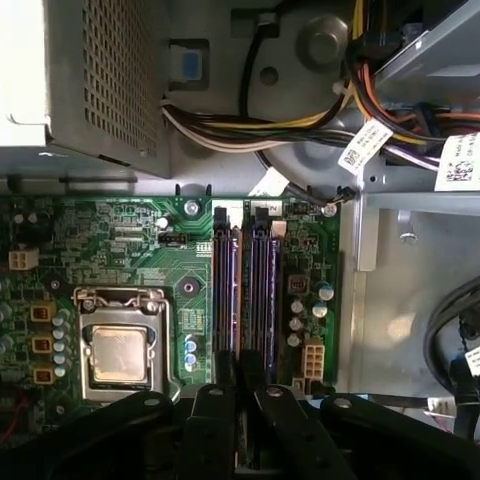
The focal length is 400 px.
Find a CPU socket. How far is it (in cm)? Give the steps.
Pixel: (125, 322)
Endpoints: (80, 346), (167, 339)
Apparent size = sqrt((167 - 80)**2 + (346 - 339)**2) = 87 px
Real size ~ 4.9 cm
Distance from the camera = focal length * real size / apparent size = 400 * 4.9 / 87 = 22.5 cm
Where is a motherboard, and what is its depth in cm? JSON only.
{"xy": [40, 309], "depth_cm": 21.6}
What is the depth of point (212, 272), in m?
0.208
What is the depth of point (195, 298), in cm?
21.7
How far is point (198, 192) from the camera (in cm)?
21.9
